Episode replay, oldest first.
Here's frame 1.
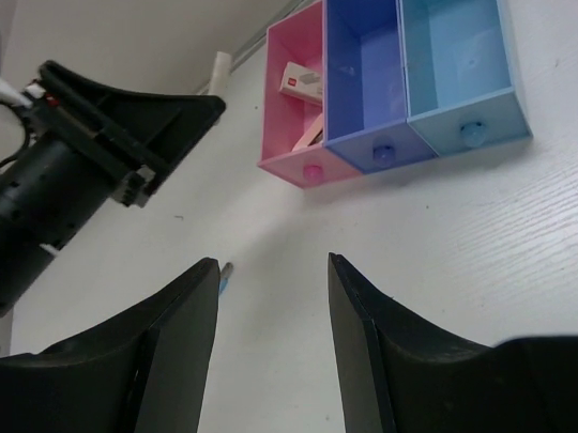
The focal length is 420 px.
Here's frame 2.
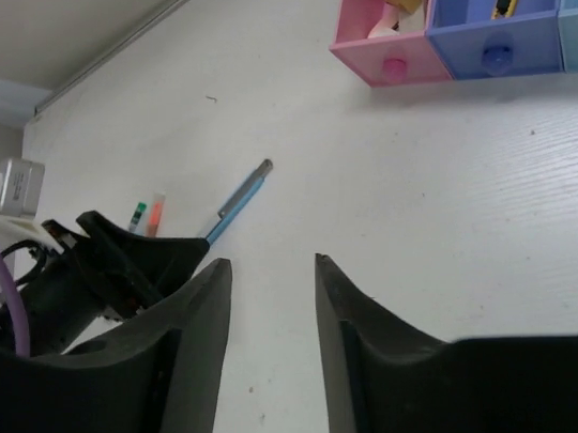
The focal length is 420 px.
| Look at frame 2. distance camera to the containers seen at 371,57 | 319 mm. |
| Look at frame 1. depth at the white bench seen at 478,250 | 331 mm. |
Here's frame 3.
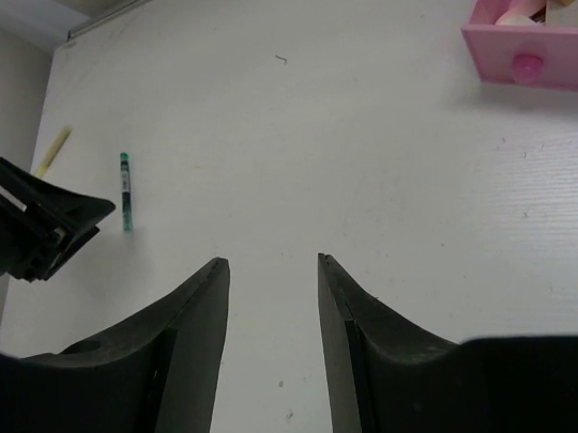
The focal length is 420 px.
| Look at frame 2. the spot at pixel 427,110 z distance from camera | 343 mm. |
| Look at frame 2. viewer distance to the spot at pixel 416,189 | 339 mm. |
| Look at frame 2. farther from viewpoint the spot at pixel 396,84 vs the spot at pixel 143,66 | The spot at pixel 143,66. |
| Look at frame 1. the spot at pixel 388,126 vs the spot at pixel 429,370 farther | The spot at pixel 388,126. |
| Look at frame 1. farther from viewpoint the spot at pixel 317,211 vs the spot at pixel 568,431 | The spot at pixel 317,211. |
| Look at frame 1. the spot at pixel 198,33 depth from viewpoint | 589 mm. |
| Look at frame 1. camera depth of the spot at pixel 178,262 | 556 mm. |
